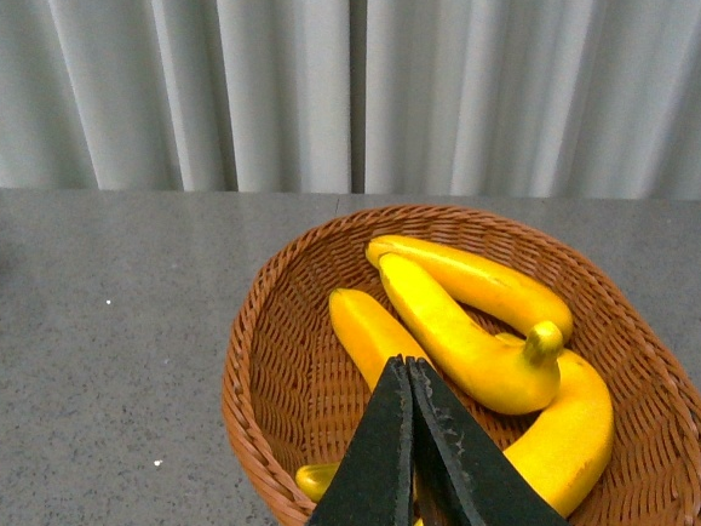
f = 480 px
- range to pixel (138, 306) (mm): 431
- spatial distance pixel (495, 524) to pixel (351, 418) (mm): 260
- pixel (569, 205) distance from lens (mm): 634
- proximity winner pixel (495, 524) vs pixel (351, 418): pixel (495, 524)
